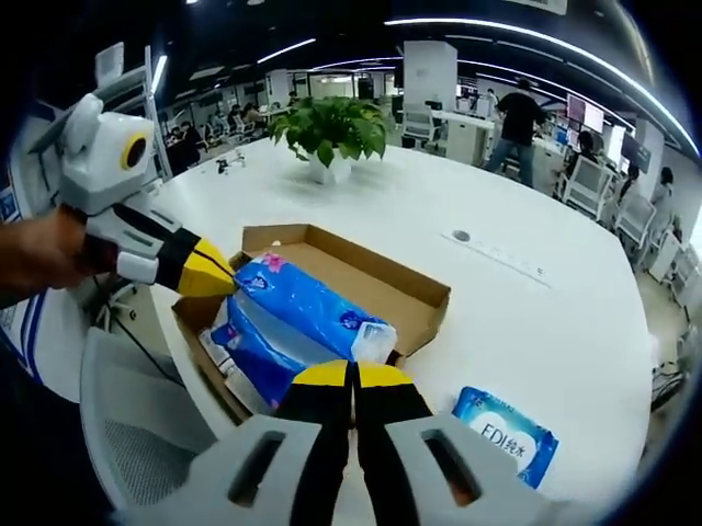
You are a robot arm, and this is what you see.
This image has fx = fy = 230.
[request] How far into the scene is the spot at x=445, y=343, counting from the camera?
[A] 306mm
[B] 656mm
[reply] A
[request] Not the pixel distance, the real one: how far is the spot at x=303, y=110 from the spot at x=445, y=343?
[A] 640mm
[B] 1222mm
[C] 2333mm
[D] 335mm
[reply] A
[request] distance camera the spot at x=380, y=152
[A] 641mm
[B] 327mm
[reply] A
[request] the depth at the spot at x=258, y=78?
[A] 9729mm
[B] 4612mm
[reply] B
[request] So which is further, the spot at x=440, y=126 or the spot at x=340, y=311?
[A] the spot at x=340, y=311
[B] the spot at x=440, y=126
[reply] B
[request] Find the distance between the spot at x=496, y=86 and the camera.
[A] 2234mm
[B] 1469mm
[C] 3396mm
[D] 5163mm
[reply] C
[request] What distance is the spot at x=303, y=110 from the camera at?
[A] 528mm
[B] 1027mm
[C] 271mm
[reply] A
